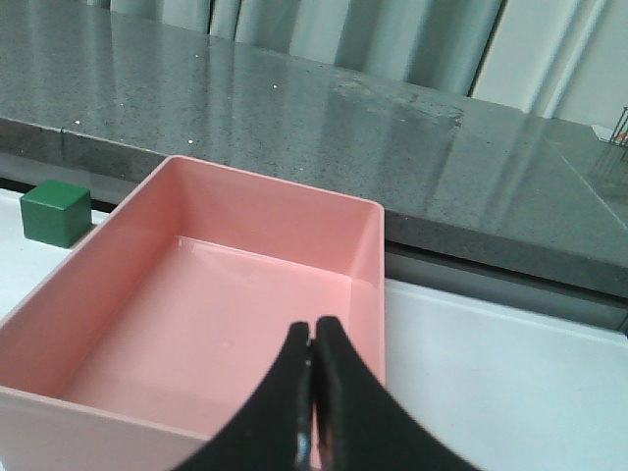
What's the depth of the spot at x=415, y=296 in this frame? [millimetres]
575 mm from the camera.
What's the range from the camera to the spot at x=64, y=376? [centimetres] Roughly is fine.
Somewhere near 37 cm.
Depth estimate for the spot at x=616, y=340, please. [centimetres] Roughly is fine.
Around 58 cm.
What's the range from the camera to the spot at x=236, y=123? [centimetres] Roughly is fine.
The depth is 67 cm.
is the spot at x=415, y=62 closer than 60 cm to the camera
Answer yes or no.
No.
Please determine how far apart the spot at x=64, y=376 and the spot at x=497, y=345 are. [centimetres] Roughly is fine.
Close to 42 cm.
